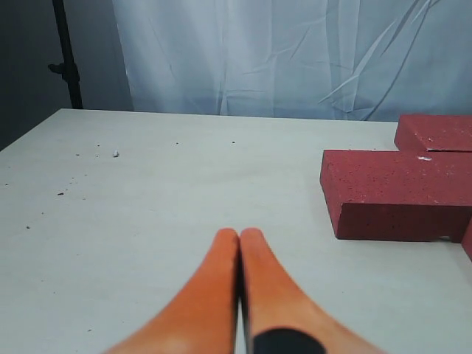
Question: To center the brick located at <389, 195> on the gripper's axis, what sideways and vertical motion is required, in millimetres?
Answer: 161 right, then 98 down

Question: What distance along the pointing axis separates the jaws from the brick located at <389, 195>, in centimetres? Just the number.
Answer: 24.7

